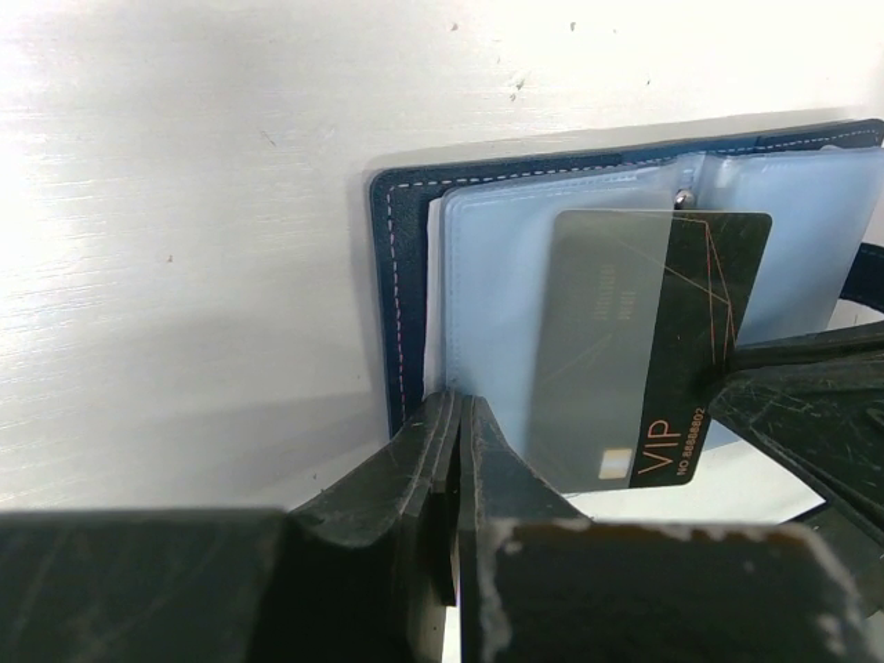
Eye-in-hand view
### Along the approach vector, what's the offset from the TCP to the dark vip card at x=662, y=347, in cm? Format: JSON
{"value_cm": 1.5}

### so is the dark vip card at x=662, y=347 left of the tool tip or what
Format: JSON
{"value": false}

